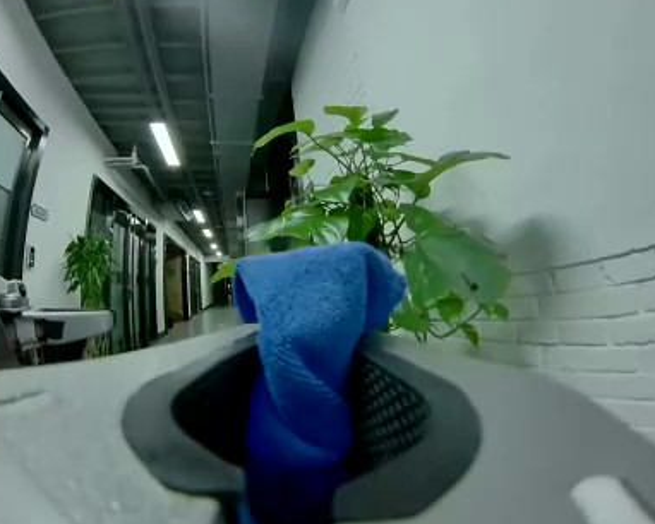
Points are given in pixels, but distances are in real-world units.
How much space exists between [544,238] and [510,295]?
182 millimetres

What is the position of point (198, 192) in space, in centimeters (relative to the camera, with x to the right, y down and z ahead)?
(-264.7, -133.7, 475.1)

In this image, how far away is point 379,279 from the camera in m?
0.100

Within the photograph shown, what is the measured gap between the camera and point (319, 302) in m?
0.088

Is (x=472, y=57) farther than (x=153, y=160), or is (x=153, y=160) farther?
(x=153, y=160)

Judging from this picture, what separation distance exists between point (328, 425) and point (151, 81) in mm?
3410

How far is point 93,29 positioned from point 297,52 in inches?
81.72

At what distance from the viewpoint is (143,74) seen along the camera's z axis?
6.141 feet

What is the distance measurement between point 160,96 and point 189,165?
1.845 metres

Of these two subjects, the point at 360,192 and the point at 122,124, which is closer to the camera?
the point at 360,192

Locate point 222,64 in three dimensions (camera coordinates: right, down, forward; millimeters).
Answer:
(-934, -1714, 1731)

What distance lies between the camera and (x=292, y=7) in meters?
1.519

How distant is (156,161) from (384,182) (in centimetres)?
462.0

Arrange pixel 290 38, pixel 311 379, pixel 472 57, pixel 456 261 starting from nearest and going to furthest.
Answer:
pixel 311 379 < pixel 456 261 < pixel 472 57 < pixel 290 38

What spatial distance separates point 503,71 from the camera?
49.9 cm

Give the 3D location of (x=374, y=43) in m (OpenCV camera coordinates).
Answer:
(0.252, -1.032, 0.956)

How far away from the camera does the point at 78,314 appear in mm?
208

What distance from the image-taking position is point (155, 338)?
4.549 m

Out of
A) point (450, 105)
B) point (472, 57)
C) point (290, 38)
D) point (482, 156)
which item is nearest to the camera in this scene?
point (482, 156)

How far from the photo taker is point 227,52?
5.303 feet

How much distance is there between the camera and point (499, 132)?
0.574 meters

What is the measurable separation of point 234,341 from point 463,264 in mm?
286

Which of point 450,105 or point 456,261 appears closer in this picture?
point 456,261
